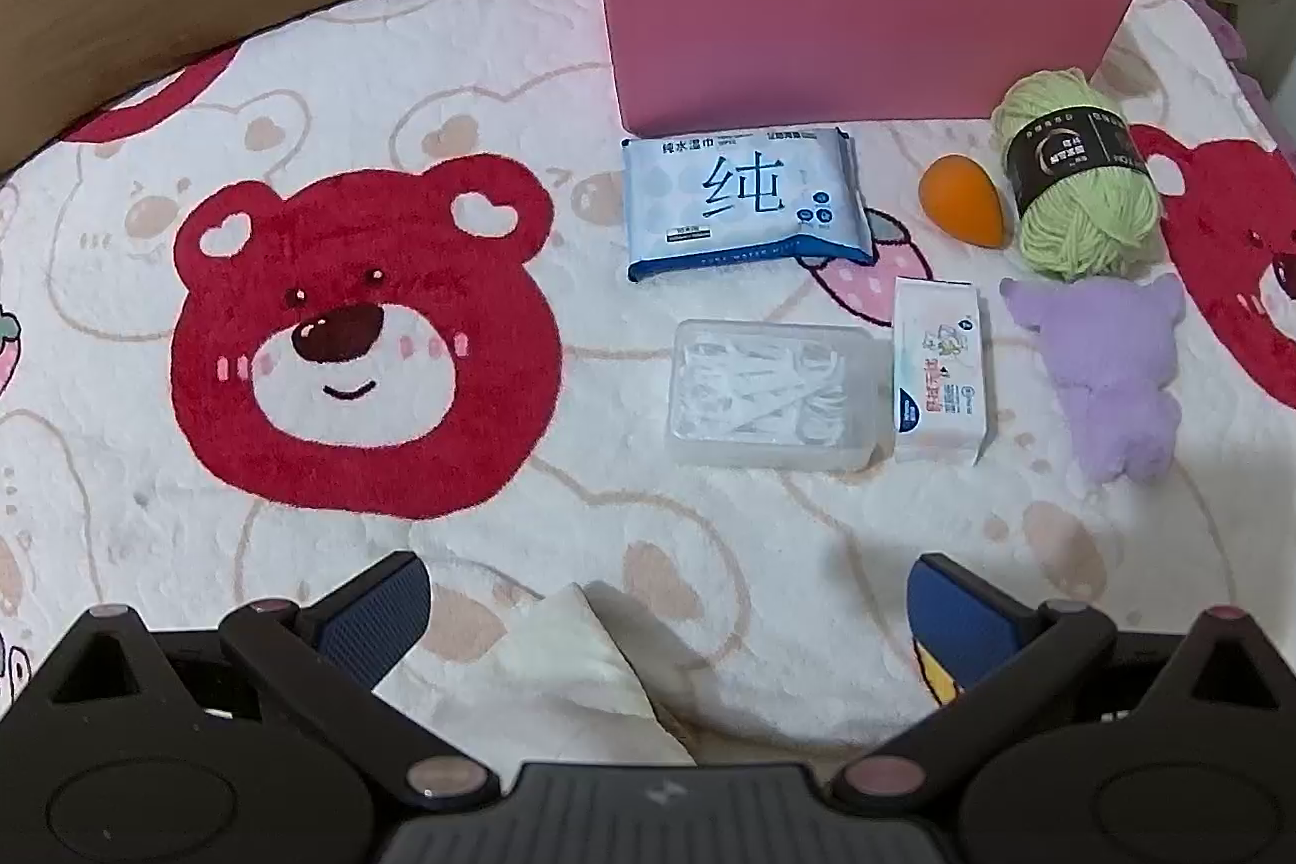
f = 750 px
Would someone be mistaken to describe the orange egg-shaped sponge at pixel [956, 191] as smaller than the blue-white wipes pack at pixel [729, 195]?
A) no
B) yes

A

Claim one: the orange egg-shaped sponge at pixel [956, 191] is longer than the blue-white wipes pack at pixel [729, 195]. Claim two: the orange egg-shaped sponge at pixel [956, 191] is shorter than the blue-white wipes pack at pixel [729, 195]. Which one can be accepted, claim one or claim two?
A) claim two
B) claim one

A

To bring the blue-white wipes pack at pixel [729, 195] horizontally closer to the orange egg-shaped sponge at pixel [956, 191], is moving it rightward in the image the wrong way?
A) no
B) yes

A

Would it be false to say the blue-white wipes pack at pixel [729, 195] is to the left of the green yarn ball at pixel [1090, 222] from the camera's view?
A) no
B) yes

A

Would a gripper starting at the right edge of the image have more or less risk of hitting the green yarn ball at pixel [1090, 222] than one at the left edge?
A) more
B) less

A

